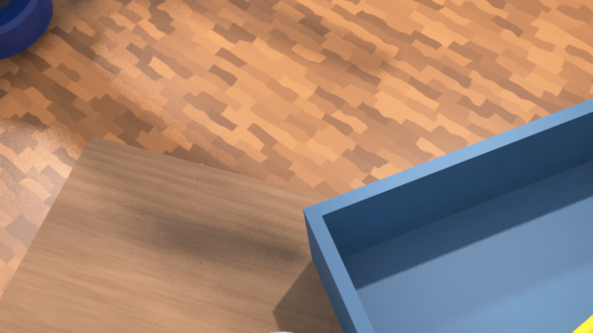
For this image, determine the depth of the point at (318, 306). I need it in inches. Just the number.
21.3
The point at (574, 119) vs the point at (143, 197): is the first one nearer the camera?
Yes.
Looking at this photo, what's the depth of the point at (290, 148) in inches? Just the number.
24.0
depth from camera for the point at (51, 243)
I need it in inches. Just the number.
23.0
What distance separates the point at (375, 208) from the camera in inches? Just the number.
20.1
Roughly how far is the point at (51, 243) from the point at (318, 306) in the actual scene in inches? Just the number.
7.9
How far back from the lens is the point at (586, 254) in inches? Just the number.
21.3
